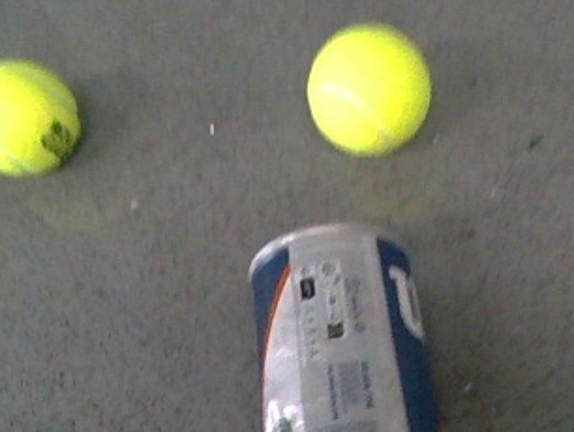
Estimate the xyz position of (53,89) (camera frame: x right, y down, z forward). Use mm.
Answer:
(-142, -76, 493)

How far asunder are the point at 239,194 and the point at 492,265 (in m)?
0.159

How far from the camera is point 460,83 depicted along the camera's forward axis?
0.453 metres

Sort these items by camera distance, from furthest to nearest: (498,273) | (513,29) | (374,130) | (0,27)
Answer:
1. (0,27)
2. (513,29)
3. (374,130)
4. (498,273)

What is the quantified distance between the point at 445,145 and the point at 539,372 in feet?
0.492

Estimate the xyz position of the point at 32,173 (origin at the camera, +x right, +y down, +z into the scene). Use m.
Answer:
(-0.160, -0.025, 0.504)

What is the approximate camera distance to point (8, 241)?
19.36 inches

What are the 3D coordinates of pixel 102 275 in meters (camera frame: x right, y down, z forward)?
(-0.107, 0.036, 0.452)

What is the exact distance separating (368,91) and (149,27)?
0.235 metres

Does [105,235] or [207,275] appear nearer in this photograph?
[207,275]

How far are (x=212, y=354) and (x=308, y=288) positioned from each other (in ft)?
0.336

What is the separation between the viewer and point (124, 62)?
558mm

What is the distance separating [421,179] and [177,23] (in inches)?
9.46

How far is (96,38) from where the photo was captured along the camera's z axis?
585 mm

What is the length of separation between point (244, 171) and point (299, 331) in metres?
0.176

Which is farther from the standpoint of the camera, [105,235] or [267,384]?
[105,235]

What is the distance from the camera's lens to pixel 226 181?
1.524 ft

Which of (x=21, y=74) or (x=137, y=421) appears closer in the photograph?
(x=137, y=421)

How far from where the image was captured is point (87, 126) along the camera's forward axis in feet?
1.744

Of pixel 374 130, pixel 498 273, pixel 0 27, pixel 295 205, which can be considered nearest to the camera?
pixel 498 273

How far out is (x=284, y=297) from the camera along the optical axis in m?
0.321

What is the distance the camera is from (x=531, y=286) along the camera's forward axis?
362mm

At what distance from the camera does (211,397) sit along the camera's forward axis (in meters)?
0.382
